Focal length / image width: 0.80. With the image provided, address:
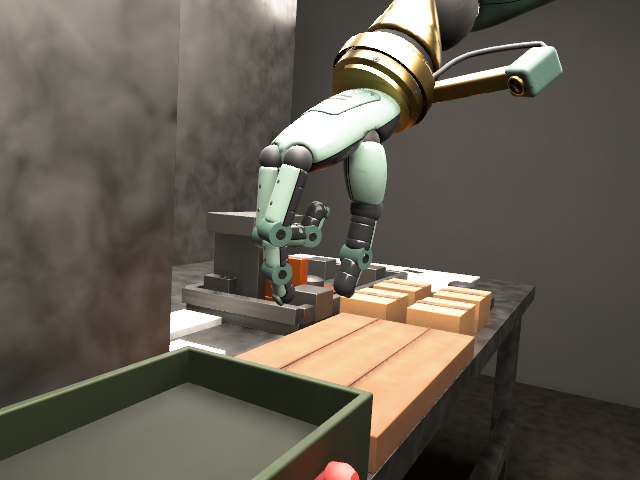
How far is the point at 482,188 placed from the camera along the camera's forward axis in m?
2.838

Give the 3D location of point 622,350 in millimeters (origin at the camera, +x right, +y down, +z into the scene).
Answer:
(1505, 550, 2560)

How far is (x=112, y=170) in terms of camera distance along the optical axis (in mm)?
443

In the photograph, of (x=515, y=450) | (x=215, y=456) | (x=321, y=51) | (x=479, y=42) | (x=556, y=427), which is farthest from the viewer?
(x=321, y=51)

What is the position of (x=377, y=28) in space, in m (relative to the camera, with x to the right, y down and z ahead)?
(0.035, -0.128, 0.311)

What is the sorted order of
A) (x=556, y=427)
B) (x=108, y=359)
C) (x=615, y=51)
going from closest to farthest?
(x=108, y=359), (x=556, y=427), (x=615, y=51)

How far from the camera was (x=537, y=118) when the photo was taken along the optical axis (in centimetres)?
268.5

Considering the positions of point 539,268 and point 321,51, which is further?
point 321,51

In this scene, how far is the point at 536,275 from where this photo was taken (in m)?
2.731

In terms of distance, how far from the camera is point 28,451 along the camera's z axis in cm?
32.5

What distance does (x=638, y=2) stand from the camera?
2.445m

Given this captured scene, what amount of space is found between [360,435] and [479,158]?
268.4cm

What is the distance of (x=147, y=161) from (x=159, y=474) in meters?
0.278

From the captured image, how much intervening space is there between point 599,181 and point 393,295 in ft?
6.510

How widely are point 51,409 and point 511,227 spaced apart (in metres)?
2.728

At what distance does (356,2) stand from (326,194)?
1.180 m

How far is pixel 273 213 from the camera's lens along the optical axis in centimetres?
25.4

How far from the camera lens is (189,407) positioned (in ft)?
1.326

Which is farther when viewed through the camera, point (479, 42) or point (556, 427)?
point (479, 42)

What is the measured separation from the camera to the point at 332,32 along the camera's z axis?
3.221 meters

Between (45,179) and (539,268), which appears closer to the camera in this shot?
(45,179)

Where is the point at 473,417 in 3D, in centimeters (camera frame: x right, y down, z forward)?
(69.2, 80.0, 232.1)

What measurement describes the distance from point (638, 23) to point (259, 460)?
2.875 meters
